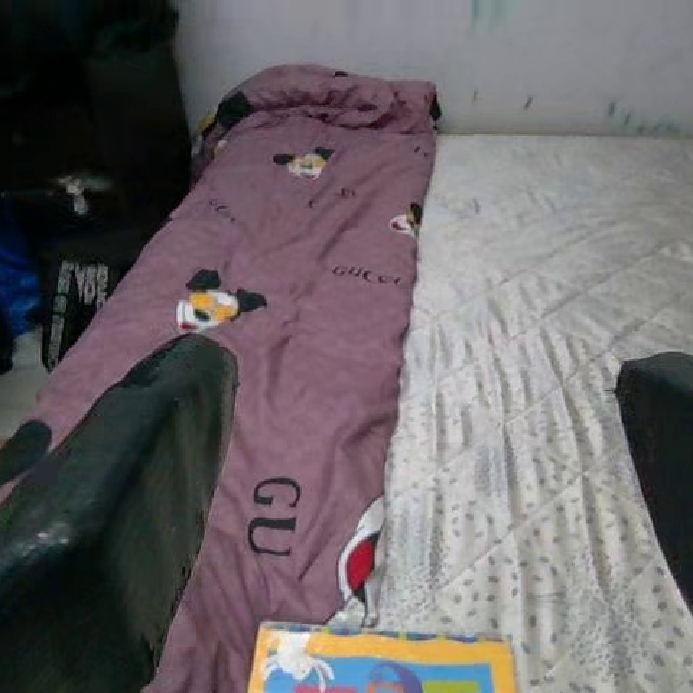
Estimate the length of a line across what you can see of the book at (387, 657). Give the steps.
Physical size ~ 18.2 cm
Endpoints: (254, 657), (511, 657)
Apparent size = 511 - 254 = 257 px
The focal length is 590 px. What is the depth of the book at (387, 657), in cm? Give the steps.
Depth = focal length * physical size / apparent size = 590 * 18.2 / 257 = 41.8 cm
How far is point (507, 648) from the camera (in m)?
0.421
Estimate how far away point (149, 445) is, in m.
0.066
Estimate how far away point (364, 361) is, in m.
0.668
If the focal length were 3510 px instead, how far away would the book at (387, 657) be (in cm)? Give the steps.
Depth = focal length * physical size / apparent size = 3510 * 18.2 / 257 = 248.6 cm
